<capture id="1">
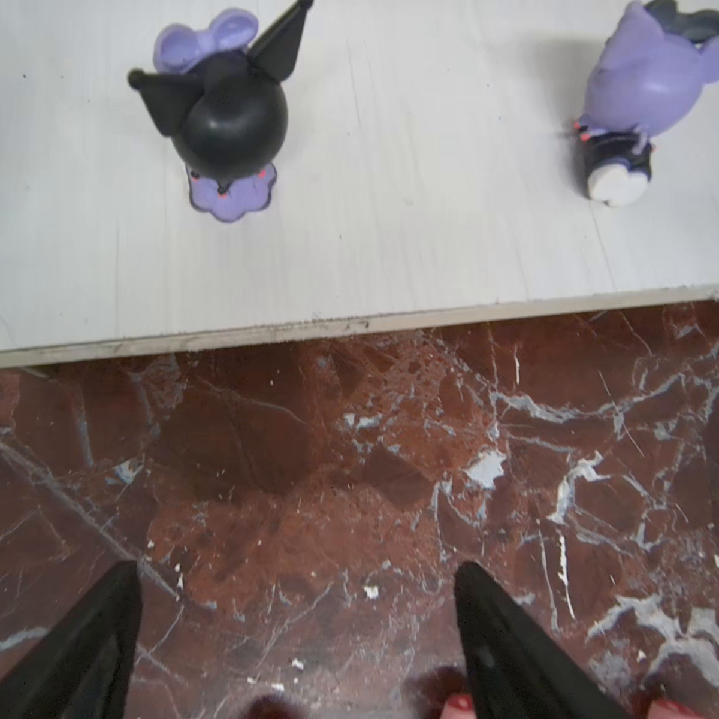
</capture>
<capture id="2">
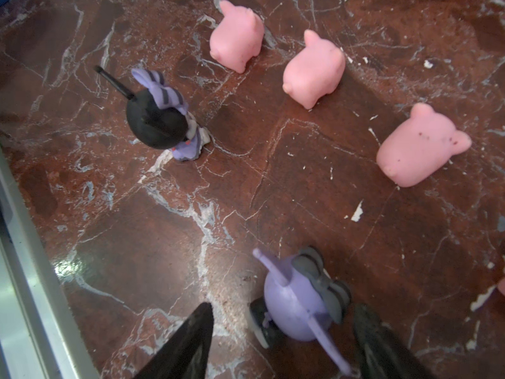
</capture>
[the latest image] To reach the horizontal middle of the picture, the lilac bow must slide right.
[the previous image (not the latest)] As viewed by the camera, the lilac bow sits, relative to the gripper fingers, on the left.
